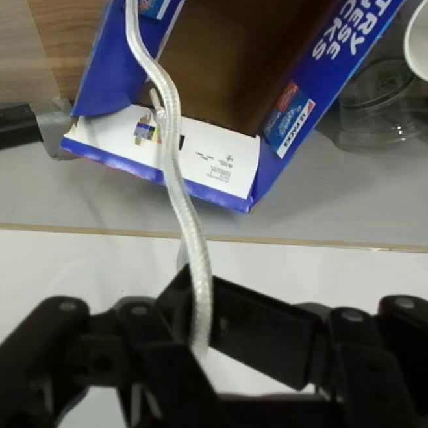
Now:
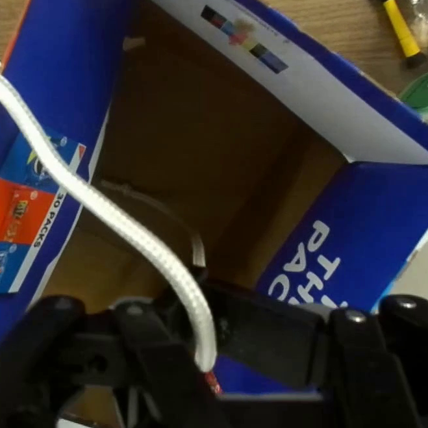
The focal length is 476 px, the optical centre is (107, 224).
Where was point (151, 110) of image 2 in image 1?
out of view
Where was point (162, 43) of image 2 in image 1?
out of view
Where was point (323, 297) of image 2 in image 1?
out of view
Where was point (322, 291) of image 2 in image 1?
out of view
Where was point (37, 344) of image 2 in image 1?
on the gripper
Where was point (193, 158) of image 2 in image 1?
out of view
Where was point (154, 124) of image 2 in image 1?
out of view
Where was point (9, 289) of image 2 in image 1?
[159, 15]
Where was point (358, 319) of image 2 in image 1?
on the gripper
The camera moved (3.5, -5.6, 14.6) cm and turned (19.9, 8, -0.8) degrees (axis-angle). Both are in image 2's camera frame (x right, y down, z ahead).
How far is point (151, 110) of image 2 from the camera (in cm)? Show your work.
Match in image 1: out of view, so can't triangulate
Depth ≈ 38.9 cm
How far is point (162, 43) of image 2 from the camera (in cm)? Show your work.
Match in image 1: out of view, so can't triangulate
Depth ≈ 37.5 cm
